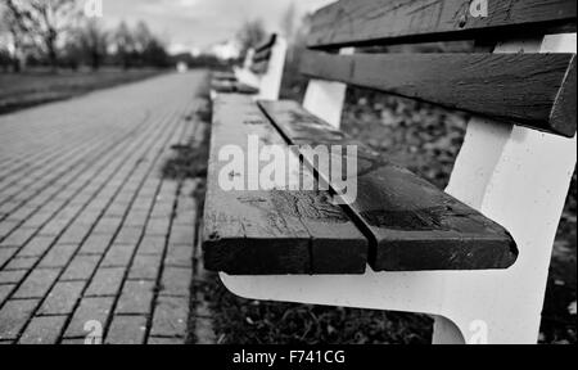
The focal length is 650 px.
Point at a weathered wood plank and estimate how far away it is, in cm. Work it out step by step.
Location: (401, 207)
Opposite edges: (260, 104), (506, 266)
Size in pixels = sqrt((506 - 260)^2 + (266 - 104)^2) = 295 px
Real size: about 48.6 cm
Depth = focal length * real size / size in pixels = 650 * 48.6 / 295 = 107.1 cm
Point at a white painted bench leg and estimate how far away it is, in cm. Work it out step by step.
Location: (326, 98)
Opposite edges: (321, 118), (342, 49)
Size in pixels = sqrt((342 - 321)^2 + (118 - 49)^2) = 72 px
Real size: about 25.2 cm
Depth = focal length * real size / size in pixels = 650 * 25.2 / 72 = 227.5 cm
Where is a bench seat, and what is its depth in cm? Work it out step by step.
Location: (324, 225)
Opposite edges: (208, 176), (514, 256)
Size in pixels = sqrt((514 - 208)^2 + (256 - 176)^2) = 316 px
Real size: about 51.1 cm
Depth = focal length * real size / size in pixels = 650 * 51.1 / 316 = 105.1 cm
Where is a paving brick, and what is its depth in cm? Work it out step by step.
Location: (89, 315)
Opposite edges: (64, 337), (111, 297)
Size in pixels = sqrt((111 - 64)^2 + (337 - 297)^2) = 62 px
Real size: about 16.2 cm
Depth = focal length * real size / size in pixels = 650 * 16.2 / 62 = 169.8 cm
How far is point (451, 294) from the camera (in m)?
1.261
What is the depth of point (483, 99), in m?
1.170
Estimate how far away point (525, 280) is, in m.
1.272
